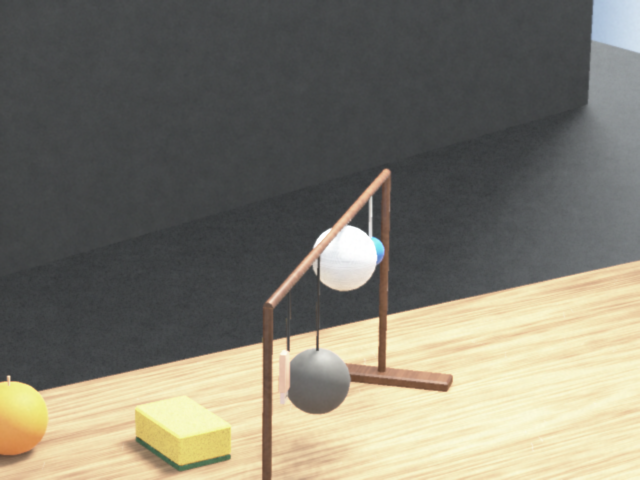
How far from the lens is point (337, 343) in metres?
2.541

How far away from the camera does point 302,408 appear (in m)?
2.109

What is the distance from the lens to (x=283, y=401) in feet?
6.565

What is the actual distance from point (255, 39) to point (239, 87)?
14.0 centimetres

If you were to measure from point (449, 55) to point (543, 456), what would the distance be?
14.412 ft

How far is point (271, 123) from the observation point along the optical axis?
598.3 cm

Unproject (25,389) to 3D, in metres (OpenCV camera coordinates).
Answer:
(-0.304, 0.154, 2.193)

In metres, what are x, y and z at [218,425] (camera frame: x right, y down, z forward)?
(-0.105, 0.191, 2.188)

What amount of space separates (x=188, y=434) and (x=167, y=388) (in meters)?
0.233

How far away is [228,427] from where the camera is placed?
218.9 centimetres

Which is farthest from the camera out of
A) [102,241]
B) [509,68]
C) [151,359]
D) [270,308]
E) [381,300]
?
[509,68]

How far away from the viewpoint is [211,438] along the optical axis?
218.1cm

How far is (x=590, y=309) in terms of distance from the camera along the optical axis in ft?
8.770

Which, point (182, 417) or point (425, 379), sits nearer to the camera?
point (182, 417)

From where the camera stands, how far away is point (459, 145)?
6632 millimetres

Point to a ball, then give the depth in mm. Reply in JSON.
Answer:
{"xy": [318, 381], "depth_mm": 2090}

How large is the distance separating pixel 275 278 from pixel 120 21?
0.779 m

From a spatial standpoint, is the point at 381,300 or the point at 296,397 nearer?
the point at 296,397
